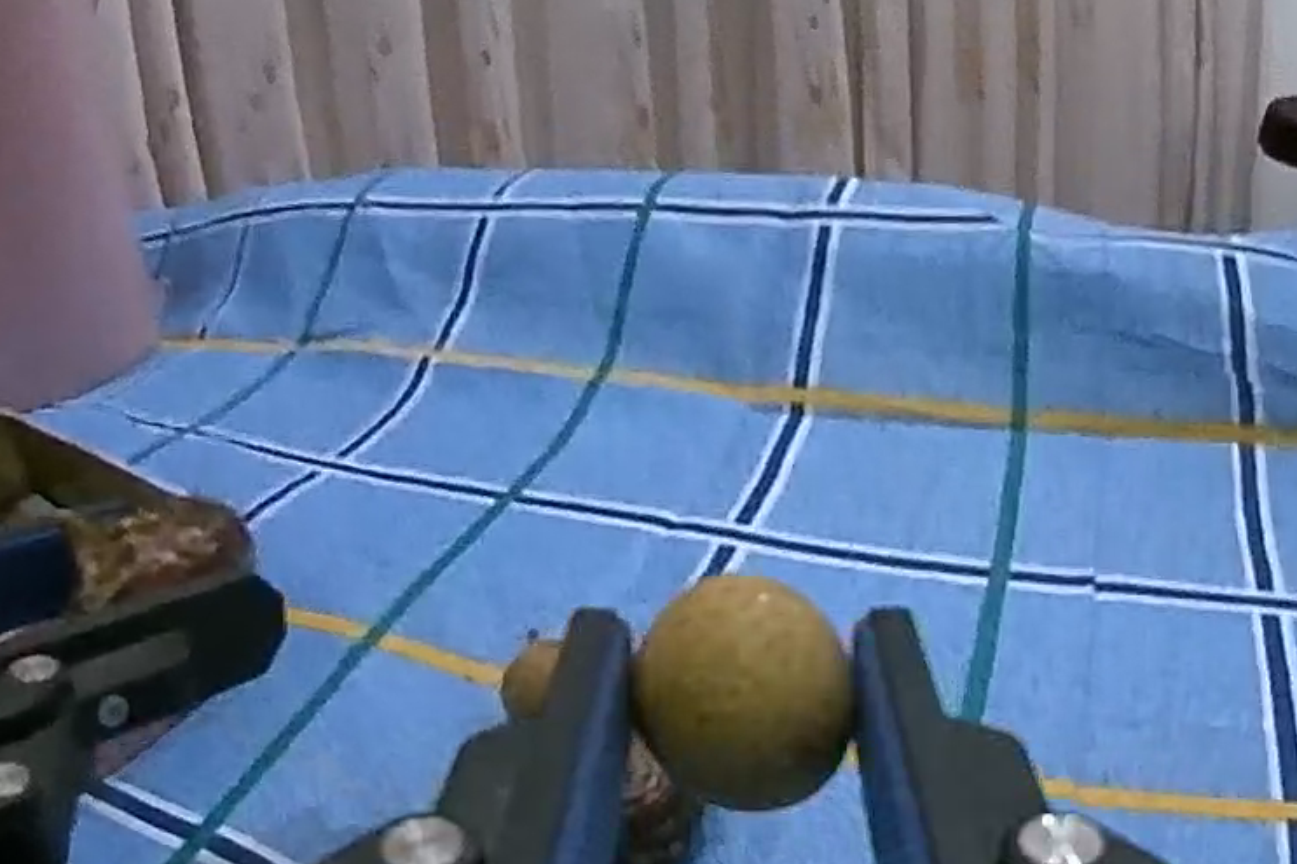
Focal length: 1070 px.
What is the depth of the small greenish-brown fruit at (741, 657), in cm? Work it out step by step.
Physical size ~ 2.5 cm
Endpoints: (741, 576), (741, 809)
Size in the image = 809 - 576 = 233 px
Distance = focal length * physical size / size in the image = 1070 * 2.5 / 233 = 11.5 cm
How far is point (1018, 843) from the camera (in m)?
0.08
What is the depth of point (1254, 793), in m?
0.20
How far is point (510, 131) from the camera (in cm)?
127.2
